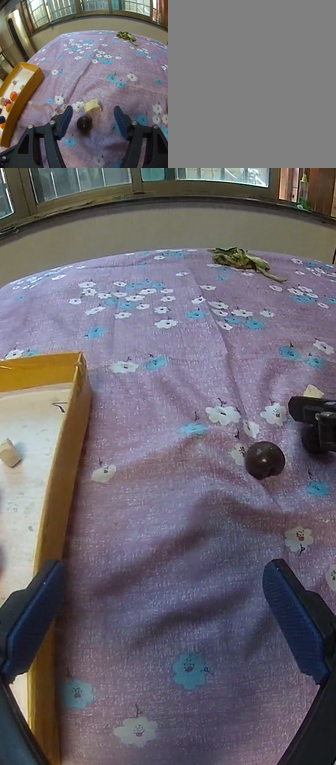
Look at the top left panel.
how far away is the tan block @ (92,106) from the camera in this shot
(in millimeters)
123 mm
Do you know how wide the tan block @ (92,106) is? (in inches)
1.0 in
